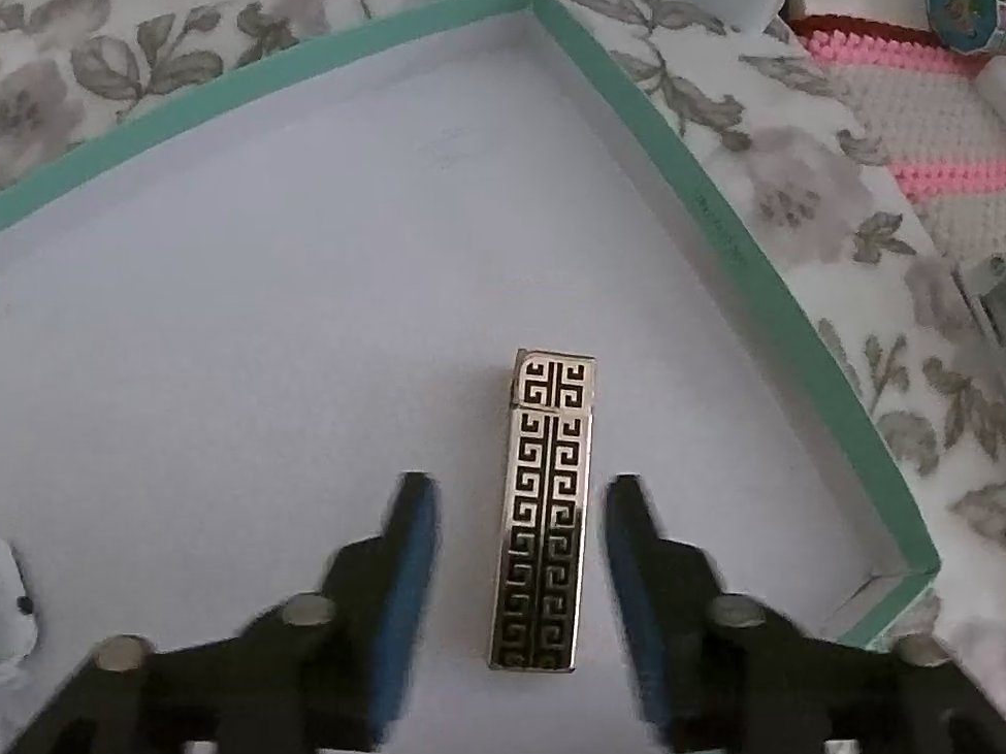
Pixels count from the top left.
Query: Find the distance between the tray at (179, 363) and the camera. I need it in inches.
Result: 7 in
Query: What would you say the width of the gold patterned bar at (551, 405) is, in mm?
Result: 19 mm
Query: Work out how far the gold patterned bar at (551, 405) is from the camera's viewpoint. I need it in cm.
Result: 15 cm
